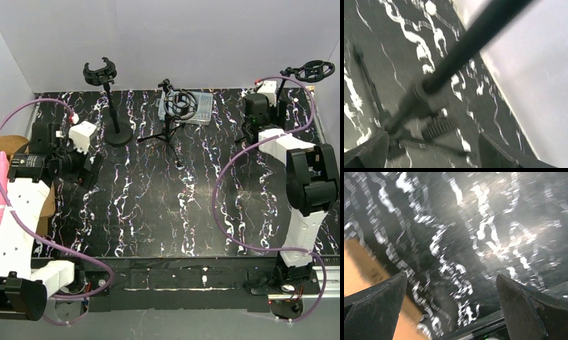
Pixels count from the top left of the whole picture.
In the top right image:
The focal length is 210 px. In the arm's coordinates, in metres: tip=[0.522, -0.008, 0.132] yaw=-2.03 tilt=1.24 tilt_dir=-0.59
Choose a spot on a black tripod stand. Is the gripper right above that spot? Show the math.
Black tripod stand: pixel (457, 58)
Where the gripper would land: (400, 150)
Gap right in the picture ≈ -0.012 m (as if seen from straight overhead; perspective puts the point's pixel right of the landing spot)
Gap up in the picture ≈ 0.013 m
Picture right, in the arm's axes = (cos(yaw), sin(yaw)) = (cos(-2.03), sin(-2.03)) = (-0.443, -0.896)
Picture up, in the arm's axes = (-sin(yaw), cos(yaw)) = (0.896, -0.443)
Move = gap right × picture right + gap up × picture up = -0.012 × (-0.443, -0.896) + 0.013 × (0.896, -0.443) = (0.017, 0.005) m
New position = tip + move = (0.522, -0.008) + (0.017, 0.005) = (0.539, -0.003) m
Distance to move = √(0.017² + 0.005²) = 0.018 m
Lined up (within 0.02 m)? 0.018 < 0.02, so yes
